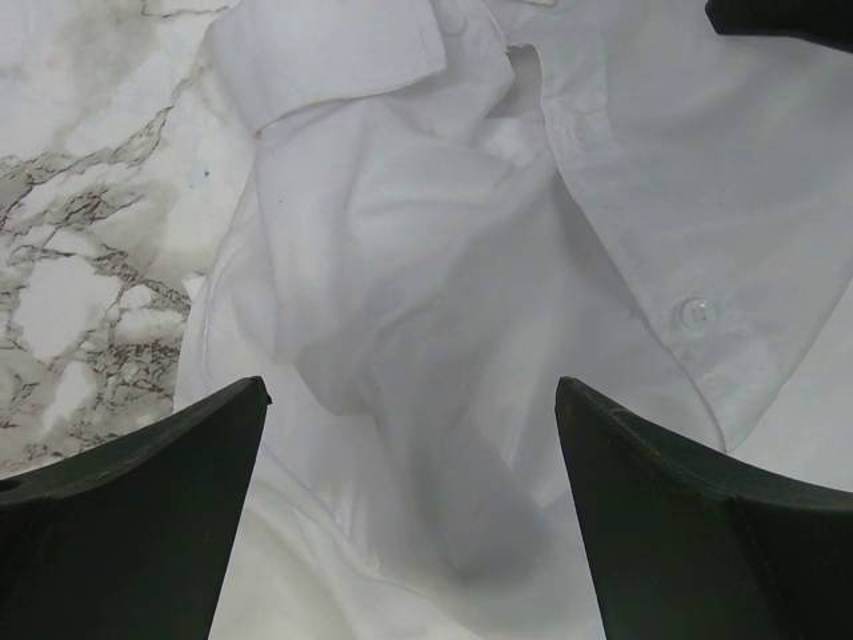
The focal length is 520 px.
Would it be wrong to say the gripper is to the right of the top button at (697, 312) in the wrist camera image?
Yes.

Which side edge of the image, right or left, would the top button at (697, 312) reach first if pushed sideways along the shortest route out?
Right.

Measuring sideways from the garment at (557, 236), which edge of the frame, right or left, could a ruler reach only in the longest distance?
Left.

